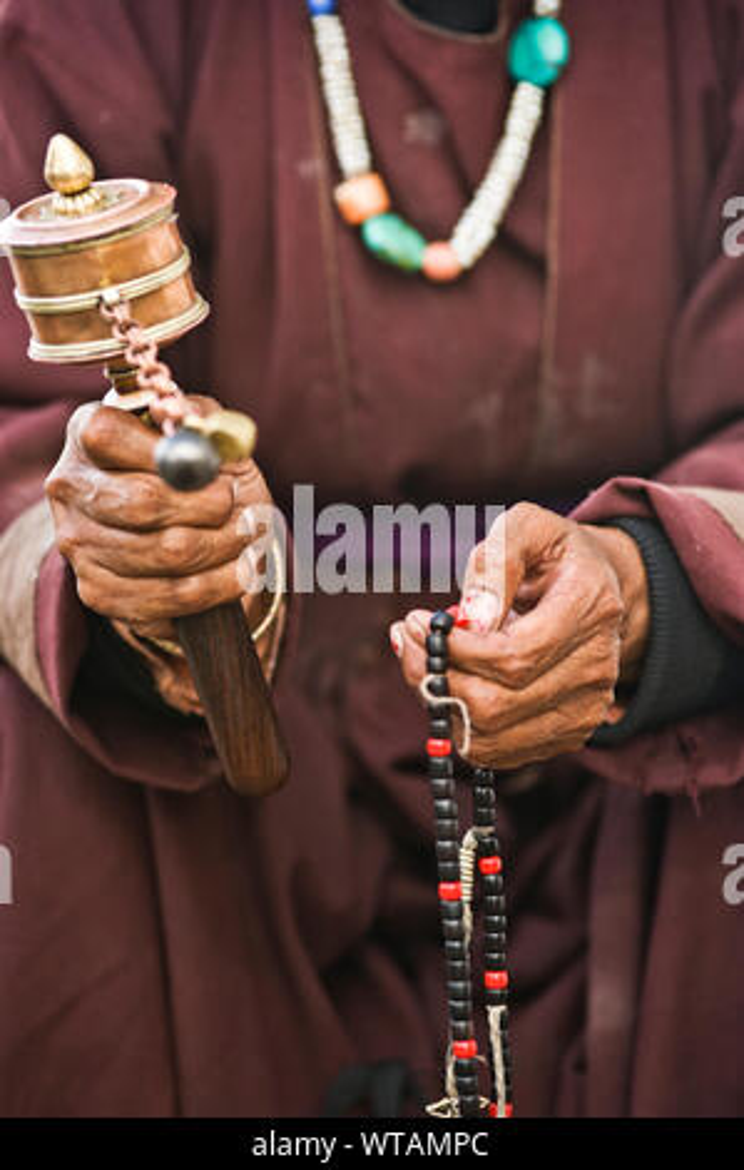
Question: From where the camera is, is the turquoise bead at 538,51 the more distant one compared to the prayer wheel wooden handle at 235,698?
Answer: Yes

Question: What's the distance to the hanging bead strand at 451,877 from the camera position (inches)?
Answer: Approximately 28.6 inches

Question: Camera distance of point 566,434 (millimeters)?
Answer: Approximately 943 millimeters

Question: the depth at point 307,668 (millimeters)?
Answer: Approximately 959 millimeters

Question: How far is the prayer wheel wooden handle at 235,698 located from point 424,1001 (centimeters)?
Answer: Approximately 27.1 centimeters

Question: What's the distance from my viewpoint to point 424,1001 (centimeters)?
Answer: Approximately 95.1 centimeters

